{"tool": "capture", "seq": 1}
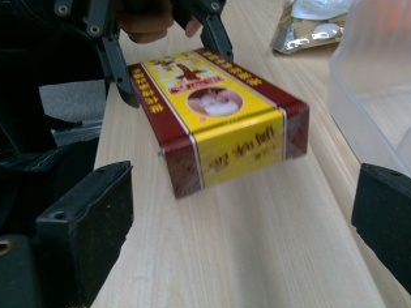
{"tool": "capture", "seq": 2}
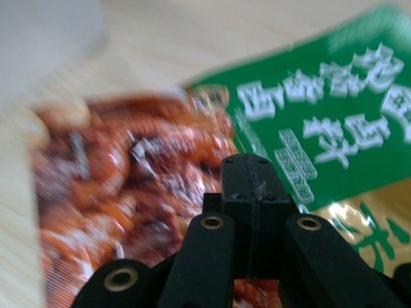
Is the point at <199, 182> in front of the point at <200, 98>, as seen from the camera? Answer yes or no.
yes
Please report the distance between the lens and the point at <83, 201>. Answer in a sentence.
The distance from the camera to the point at <83, 201> is 13.5 centimeters.
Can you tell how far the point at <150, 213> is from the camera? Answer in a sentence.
From the lens, the point at <150, 213> is about 13.3 centimeters away.
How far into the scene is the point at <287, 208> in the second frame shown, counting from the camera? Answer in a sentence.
The range from the camera to the point at <287, 208> in the second frame shown is 7.3 centimeters.
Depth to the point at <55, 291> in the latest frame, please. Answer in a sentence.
The point at <55, 291> in the latest frame lies at roughly 12.1 centimeters from the camera.
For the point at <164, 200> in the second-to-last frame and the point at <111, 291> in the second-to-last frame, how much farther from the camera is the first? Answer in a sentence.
The point at <164, 200> in the second-to-last frame sits deeper in the scene than the point at <111, 291> in the second-to-last frame, by 4.1 centimeters.
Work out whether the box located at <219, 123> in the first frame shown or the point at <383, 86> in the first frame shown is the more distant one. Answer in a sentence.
Measured from the camera, the farther of the box located at <219, 123> in the first frame shown and the point at <383, 86> in the first frame shown is the point at <383, 86> in the first frame shown.
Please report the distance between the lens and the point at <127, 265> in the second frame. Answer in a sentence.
From where the picture was taken, the point at <127, 265> in the second frame is about 6.1 centimeters away.
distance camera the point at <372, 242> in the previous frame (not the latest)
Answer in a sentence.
The picture puts the point at <372, 242> in the previous frame (not the latest) at a depth of 8.1 centimeters.
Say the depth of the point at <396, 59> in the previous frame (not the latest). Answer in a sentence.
The point at <396, 59> in the previous frame (not the latest) appears at a camera distance of 24.8 centimeters.
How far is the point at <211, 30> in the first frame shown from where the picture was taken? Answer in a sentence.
The distance from the camera to the point at <211, 30> in the first frame shown comes out to 18.6 centimeters.
